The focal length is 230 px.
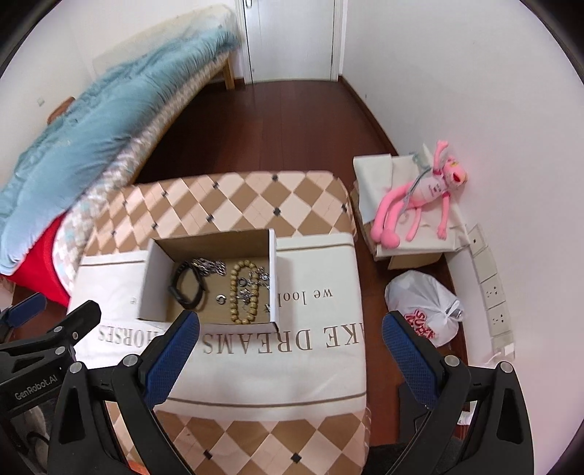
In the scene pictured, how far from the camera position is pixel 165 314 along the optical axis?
0.968 feet

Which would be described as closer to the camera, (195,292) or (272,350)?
(272,350)

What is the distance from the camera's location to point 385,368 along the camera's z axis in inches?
25.26

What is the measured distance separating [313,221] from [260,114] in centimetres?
140.9

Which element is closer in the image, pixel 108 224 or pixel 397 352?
pixel 397 352

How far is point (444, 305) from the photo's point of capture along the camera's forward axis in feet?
1.805

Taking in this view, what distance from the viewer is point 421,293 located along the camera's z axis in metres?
0.620

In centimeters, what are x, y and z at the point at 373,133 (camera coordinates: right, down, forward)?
(55.6, -76.5, 128.7)

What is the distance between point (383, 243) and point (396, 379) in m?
0.476

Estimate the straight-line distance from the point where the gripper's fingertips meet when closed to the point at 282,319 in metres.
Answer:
0.181

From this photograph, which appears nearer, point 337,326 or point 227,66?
point 337,326

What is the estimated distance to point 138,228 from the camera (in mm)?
384

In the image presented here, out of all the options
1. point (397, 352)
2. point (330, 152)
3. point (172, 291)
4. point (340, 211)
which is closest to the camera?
point (397, 352)

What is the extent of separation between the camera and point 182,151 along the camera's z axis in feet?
4.047

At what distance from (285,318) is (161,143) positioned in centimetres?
162.7

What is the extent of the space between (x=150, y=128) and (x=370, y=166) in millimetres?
848

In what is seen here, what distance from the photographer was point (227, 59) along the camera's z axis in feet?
4.566

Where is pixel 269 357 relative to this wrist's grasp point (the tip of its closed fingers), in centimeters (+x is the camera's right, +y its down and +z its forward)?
(-2.8, 10.7, 14.4)

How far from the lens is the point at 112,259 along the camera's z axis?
1.145ft

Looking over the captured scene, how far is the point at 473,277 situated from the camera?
1.835 ft

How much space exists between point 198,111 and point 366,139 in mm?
1373

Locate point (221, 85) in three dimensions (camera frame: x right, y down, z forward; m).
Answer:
(-0.690, -1.636, 1.746)

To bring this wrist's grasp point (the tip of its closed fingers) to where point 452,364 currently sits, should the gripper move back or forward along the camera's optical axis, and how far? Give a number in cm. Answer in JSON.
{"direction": "back", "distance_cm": 6.8}

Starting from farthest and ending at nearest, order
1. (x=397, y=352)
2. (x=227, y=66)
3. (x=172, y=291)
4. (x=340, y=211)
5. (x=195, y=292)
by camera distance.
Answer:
(x=227, y=66) > (x=340, y=211) > (x=195, y=292) > (x=172, y=291) > (x=397, y=352)

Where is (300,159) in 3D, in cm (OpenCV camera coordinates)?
(5.6, -47.7, 114.2)

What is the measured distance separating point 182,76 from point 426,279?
1344 mm

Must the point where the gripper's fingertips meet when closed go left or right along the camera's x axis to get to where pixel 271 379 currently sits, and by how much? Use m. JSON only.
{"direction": "left", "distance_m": 0.025}
